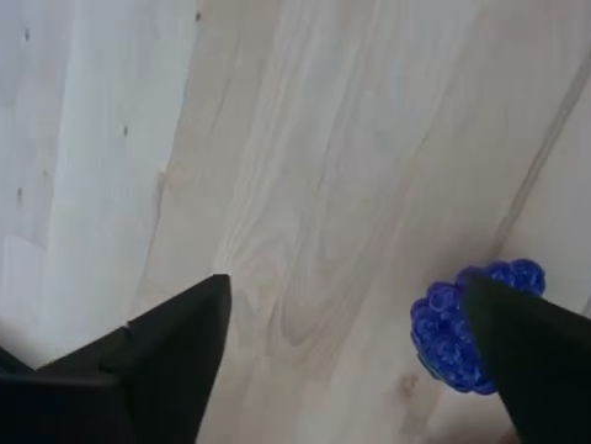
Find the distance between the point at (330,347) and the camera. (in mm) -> Roughly 230 millimeters.
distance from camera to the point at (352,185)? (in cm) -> Roughly 20.7 centimeters.
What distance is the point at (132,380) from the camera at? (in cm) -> Roughly 6.1 centimeters.
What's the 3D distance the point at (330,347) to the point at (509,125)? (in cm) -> Roughly 14.9 centimeters.
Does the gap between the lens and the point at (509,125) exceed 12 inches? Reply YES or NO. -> NO.
